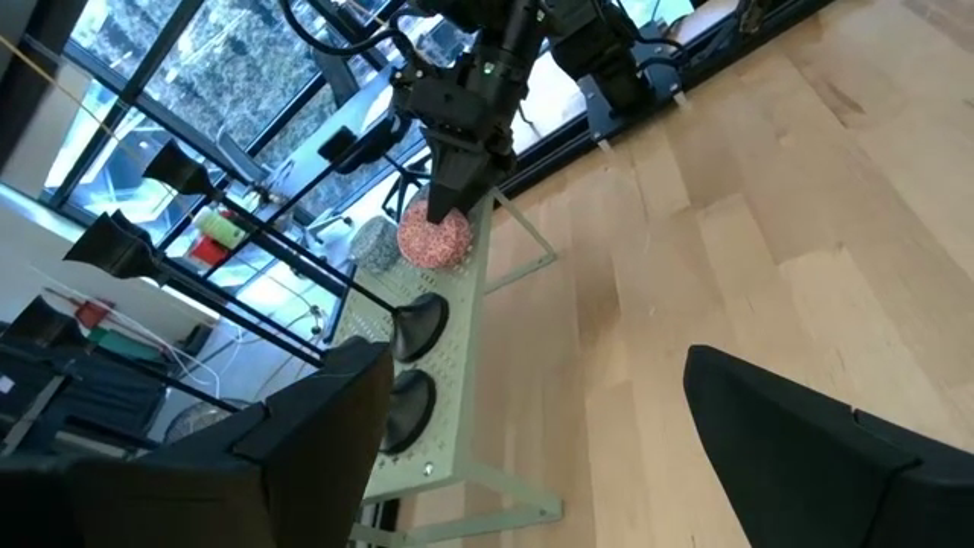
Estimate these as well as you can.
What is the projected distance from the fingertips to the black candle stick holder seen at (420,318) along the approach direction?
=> About 11.5 in, forward only.
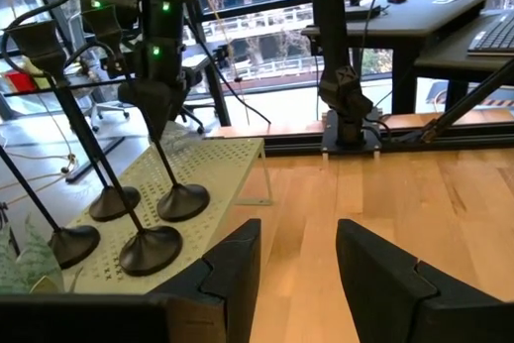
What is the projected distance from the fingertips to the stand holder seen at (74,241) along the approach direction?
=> About 8.9 in, forward only.
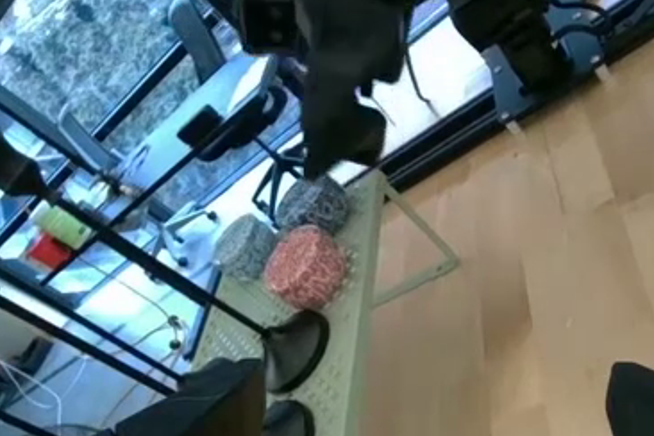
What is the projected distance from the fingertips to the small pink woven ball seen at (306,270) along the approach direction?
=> About 12.1 in, forward only.
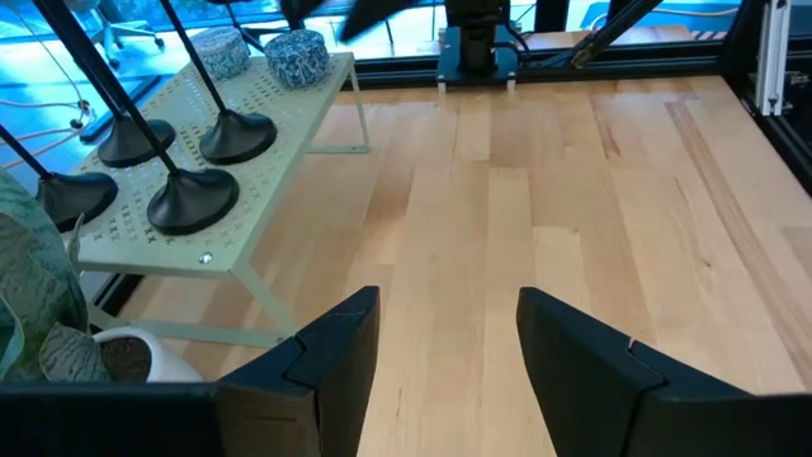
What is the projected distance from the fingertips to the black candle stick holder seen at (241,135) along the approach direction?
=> About 10.5 in, forward only.
